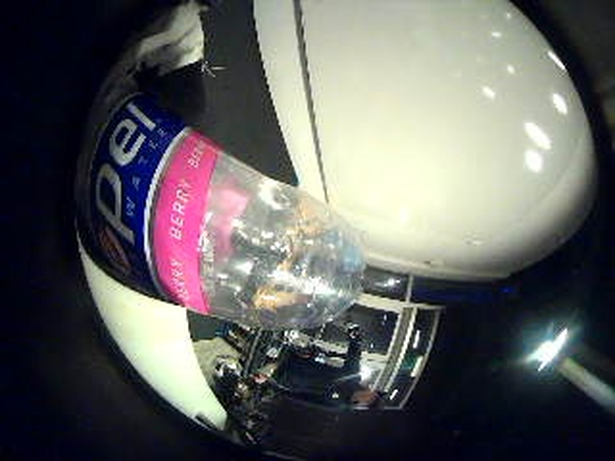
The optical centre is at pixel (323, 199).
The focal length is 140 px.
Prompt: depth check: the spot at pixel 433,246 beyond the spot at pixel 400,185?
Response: Yes.

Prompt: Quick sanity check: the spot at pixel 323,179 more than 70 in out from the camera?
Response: No.

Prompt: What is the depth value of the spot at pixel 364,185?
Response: Somewhere near 27.3 in.

